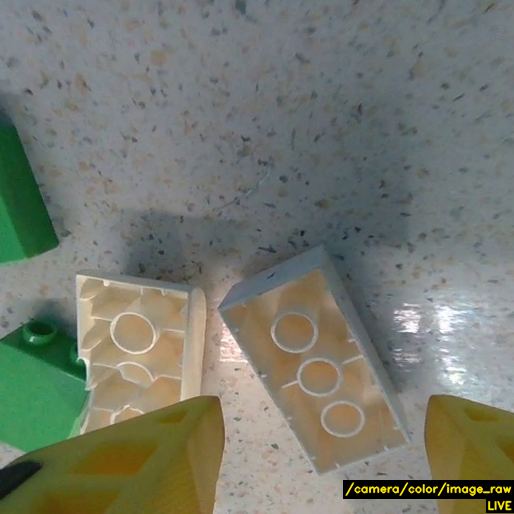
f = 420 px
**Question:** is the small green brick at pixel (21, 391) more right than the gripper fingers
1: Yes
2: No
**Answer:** 2

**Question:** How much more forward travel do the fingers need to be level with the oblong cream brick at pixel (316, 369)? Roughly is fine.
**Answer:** 26 mm

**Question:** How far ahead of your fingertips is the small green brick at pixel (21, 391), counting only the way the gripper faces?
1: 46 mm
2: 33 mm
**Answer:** 2

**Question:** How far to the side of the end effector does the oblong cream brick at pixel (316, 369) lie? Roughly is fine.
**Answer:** 2 mm left

